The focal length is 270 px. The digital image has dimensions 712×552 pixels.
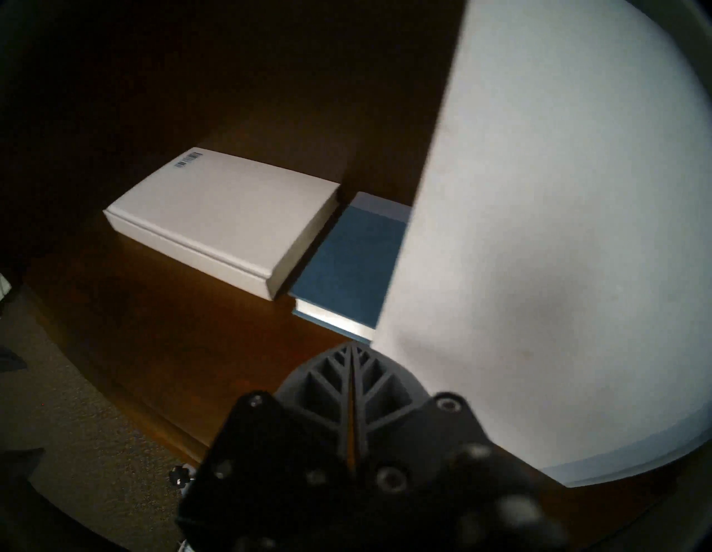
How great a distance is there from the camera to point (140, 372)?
203mm

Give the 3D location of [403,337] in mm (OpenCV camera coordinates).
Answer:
(28, 34, 143)

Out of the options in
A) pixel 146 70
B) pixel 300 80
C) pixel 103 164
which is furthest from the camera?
pixel 103 164

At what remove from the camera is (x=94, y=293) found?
245 mm

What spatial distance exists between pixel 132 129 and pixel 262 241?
32.1cm

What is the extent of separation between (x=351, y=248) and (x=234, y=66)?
23.6 centimetres

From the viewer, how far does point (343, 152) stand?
28.9cm

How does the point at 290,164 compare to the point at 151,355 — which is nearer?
the point at 151,355

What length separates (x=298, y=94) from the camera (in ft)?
0.847

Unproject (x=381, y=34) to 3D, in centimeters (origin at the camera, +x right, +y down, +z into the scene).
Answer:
(2.5, -19.4, 19.2)

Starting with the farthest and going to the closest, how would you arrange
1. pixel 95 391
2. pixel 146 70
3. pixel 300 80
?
pixel 95 391 > pixel 146 70 > pixel 300 80

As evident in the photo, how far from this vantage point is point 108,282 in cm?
25.5

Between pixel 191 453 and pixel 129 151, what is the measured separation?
427 millimetres

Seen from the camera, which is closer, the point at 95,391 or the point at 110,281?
the point at 110,281

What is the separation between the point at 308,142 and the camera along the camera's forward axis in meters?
0.297

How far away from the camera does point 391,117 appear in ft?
0.795

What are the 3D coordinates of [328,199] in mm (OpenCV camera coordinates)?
(-25, -84, 302)

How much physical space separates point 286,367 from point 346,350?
121 millimetres

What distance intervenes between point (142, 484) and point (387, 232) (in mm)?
1099

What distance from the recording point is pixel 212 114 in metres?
0.315

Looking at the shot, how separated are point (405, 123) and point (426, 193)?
0.195 meters

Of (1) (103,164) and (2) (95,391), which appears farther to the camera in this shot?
(2) (95,391)

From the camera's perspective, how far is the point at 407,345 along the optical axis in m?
0.145
